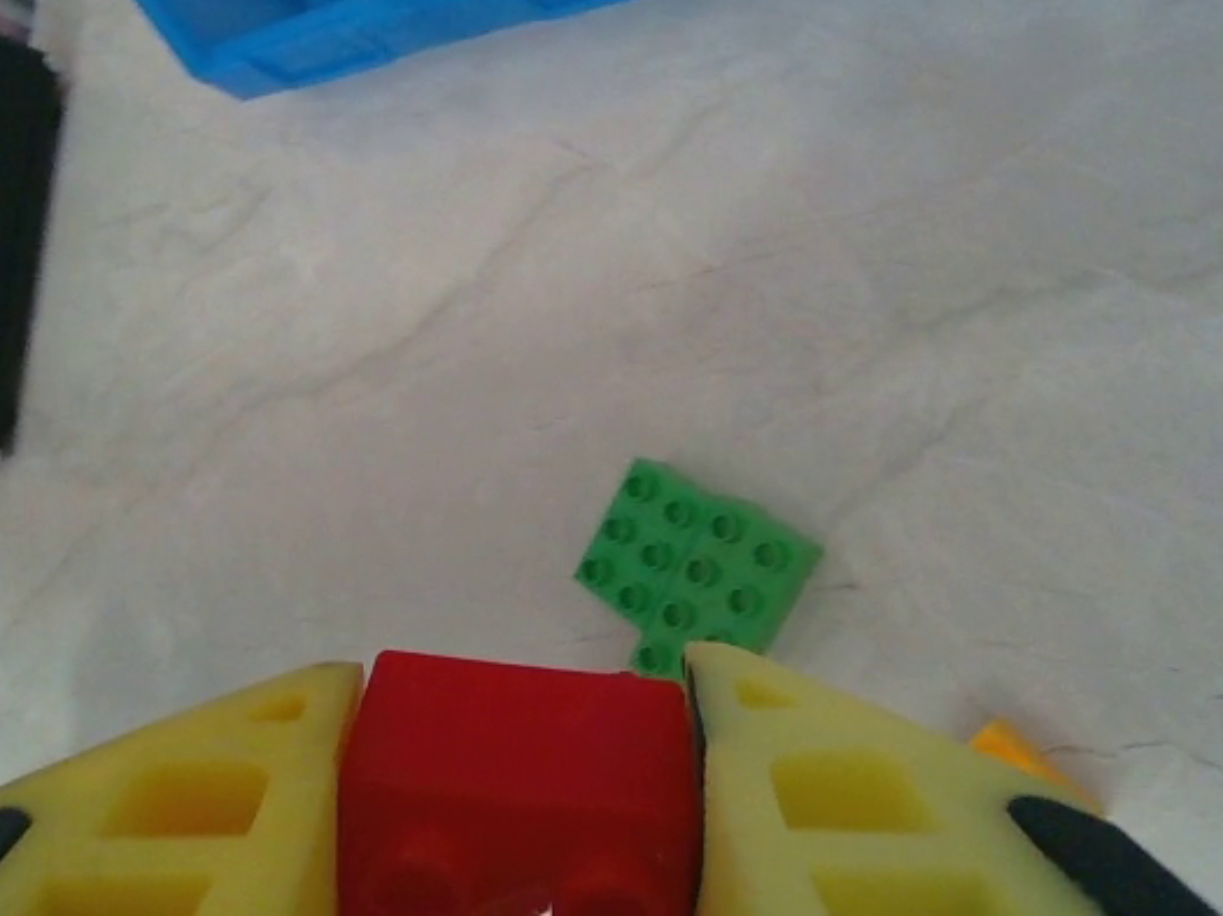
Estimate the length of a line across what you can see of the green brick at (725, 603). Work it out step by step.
Actual size ≈ 3.4 cm
Edges: (674, 576), (777, 631)
Size in the image = √((777 − 674)² + (631 − 576)²) = 117 px
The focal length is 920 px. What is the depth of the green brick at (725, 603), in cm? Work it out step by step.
Depth = focal length × actual size ÷ size in the image = 920 × 3.4 ÷ 117 = 26.7 cm
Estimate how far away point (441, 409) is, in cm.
38.9
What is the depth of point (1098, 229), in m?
0.254
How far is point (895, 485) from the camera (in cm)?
27.4
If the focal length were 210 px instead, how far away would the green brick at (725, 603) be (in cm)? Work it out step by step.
Depth = focal length × actual size ÷ size in the image = 210 × 3.4 ÷ 117 = 6.1 cm
